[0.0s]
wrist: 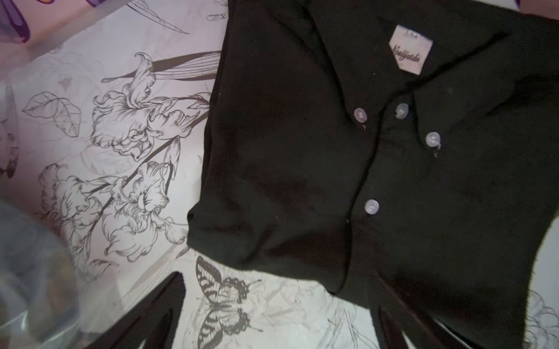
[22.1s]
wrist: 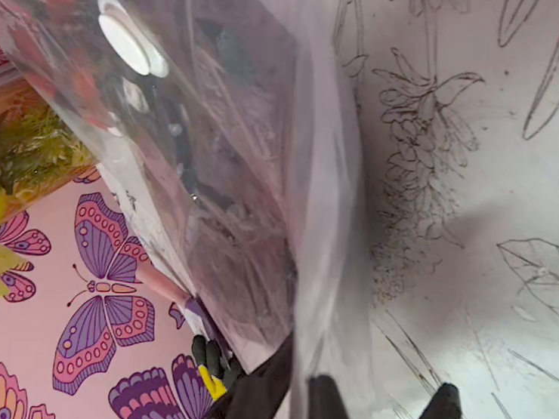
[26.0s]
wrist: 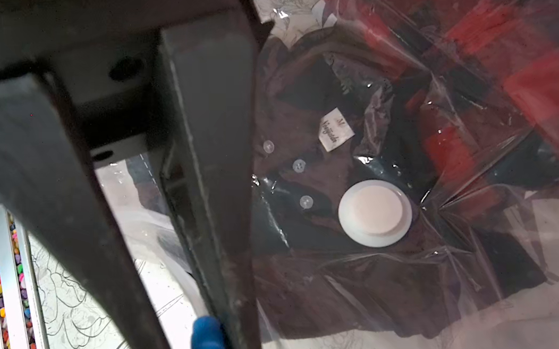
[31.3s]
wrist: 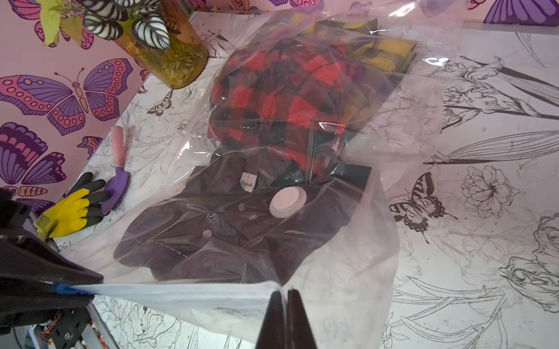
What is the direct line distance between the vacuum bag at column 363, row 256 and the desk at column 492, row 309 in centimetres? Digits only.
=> 13.8
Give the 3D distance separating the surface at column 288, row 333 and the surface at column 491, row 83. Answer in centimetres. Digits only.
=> 42.4
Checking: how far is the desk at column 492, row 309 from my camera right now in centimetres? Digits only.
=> 23.8
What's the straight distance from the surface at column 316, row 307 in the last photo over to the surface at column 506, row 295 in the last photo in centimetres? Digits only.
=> 21.1
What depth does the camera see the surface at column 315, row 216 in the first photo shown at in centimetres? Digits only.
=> 15.7
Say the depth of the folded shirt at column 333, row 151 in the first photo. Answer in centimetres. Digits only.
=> 16.3
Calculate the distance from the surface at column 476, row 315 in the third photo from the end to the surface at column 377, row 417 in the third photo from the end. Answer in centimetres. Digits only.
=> 18.4
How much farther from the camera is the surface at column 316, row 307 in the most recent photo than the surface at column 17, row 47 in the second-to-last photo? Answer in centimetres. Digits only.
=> 24.4
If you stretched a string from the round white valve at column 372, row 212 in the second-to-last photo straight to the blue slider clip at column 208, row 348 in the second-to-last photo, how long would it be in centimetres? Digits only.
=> 27.9
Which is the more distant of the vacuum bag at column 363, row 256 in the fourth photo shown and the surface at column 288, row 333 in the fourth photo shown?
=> vacuum bag at column 363, row 256 in the fourth photo shown
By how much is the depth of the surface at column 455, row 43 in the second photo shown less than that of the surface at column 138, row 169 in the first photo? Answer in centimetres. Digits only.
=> 4.0
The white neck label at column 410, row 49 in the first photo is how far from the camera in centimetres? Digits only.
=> 16.3
